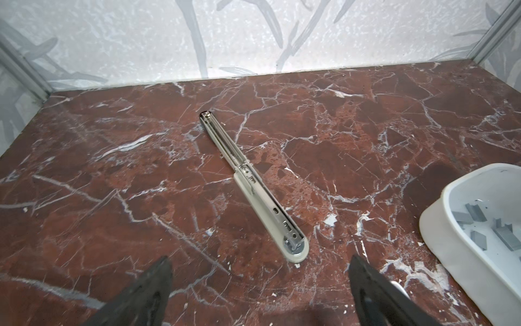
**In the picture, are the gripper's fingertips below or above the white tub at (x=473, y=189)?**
In the picture, the gripper's fingertips are below the white tub at (x=473, y=189).

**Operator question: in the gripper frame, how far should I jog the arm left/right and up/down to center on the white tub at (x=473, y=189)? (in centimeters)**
Go 30.5 centimeters to the right and 6.1 centimeters down.

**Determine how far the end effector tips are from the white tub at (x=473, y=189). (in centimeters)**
It's 34.5 centimeters.

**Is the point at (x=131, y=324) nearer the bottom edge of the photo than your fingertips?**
Yes.

